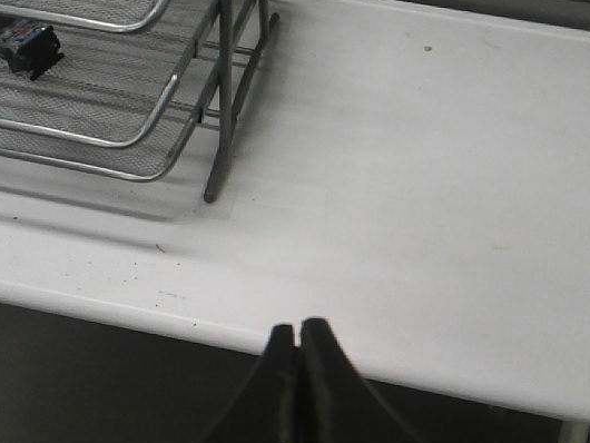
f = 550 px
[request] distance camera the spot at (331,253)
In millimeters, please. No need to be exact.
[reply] Approximately 438 mm
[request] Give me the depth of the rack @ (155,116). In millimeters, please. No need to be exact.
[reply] Approximately 353 mm
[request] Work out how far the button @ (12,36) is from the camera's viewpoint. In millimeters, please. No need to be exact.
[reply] Approximately 376 mm
